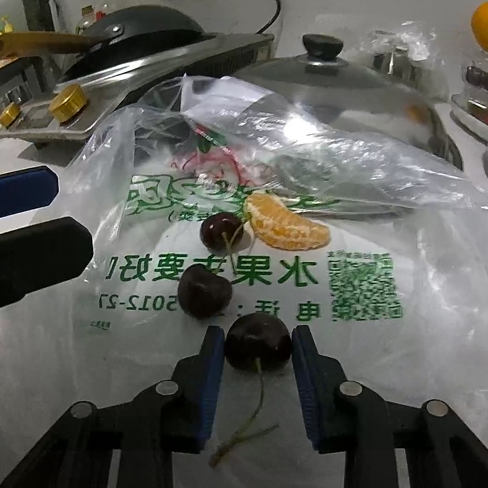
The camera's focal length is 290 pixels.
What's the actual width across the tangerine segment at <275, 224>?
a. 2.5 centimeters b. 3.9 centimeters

a.

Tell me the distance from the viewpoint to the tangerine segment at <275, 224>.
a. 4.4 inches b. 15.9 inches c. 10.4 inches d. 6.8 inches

d.

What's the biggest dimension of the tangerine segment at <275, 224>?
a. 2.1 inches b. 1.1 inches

a.

